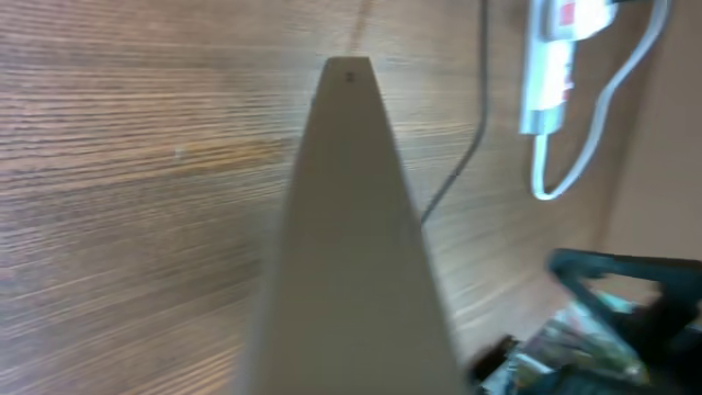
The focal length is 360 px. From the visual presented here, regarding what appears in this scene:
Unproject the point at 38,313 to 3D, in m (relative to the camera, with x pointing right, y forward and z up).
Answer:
(-0.146, 0.164, -0.053)

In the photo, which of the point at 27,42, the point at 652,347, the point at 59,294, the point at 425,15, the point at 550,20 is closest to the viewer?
the point at 27,42

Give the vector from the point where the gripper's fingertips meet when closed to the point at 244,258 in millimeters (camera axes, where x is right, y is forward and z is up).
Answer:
(-67, 129, -4)

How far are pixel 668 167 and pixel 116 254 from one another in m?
0.862

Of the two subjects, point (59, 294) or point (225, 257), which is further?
point (225, 257)

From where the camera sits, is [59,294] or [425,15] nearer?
[59,294]

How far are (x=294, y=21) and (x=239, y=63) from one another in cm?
4.2

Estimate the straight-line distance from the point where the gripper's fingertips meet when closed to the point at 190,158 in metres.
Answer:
0.137

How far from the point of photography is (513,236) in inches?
18.21

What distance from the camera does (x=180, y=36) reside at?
0.170 meters

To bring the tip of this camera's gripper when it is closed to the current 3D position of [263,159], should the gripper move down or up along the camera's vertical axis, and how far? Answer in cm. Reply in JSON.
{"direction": "up", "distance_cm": 5.7}

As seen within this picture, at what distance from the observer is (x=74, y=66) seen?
0.149 meters

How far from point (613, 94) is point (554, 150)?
19.1 cm

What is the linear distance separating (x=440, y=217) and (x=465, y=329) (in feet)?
0.618

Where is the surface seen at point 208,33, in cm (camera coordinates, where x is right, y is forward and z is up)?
(-7.2, 17.7, 8.3)

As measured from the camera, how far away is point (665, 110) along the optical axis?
2.123 feet

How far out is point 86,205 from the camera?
16.4 cm

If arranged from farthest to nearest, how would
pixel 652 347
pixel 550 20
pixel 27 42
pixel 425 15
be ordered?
1. pixel 550 20
2. pixel 425 15
3. pixel 652 347
4. pixel 27 42

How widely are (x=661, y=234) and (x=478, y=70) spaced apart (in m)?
0.631

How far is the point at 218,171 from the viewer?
19.9 cm

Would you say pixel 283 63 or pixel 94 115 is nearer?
pixel 94 115

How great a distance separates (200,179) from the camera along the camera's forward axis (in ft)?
0.636

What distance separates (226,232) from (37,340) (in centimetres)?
9.9

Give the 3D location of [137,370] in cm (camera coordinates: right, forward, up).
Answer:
(-12.2, 20.0, -9.8)

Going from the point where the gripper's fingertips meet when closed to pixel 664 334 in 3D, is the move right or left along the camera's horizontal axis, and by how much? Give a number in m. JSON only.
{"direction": "right", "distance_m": 0.175}

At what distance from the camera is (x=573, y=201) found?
566mm

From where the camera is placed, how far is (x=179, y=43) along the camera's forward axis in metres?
0.171
